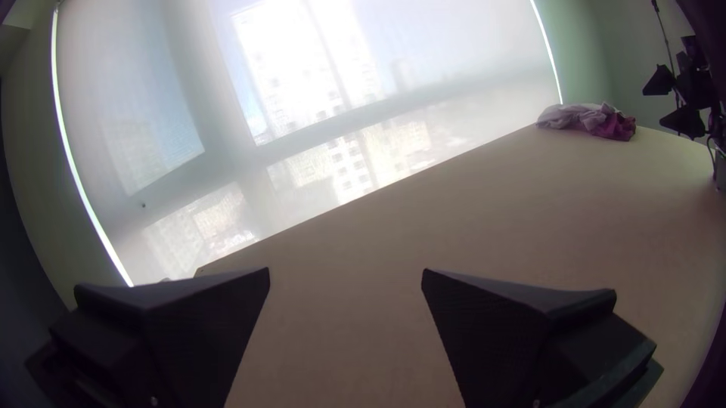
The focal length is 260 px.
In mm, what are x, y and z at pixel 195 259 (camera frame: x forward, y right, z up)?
(663, -434, -147)

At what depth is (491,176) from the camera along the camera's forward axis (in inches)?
15.65

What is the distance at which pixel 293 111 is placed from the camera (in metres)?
0.624

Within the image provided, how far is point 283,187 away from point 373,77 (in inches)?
15.13

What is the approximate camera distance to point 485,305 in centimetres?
6.2

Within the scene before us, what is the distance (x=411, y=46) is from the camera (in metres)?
0.632

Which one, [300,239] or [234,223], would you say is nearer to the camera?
[300,239]

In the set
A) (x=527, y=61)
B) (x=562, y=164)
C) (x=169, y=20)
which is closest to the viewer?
(x=562, y=164)

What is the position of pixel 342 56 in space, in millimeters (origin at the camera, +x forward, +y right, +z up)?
(605, -6, 403)

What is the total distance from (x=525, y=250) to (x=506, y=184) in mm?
169

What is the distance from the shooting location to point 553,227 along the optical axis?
23.0cm

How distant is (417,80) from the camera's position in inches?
26.22

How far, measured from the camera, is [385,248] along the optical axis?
0.325m

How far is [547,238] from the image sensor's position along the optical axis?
0.221 metres

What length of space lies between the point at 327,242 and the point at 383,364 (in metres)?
0.232

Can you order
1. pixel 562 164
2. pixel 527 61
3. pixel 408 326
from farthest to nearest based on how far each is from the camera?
pixel 527 61 → pixel 562 164 → pixel 408 326

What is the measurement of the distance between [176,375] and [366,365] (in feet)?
0.566

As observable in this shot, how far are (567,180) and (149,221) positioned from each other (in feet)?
3.170

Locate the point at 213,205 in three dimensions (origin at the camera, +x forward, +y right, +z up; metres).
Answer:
(0.641, -0.352, 0.010)

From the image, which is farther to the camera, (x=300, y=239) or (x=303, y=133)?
(x=303, y=133)

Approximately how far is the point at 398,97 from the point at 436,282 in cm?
67.8

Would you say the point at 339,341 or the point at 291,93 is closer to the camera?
the point at 339,341

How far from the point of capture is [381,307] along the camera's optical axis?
238 mm
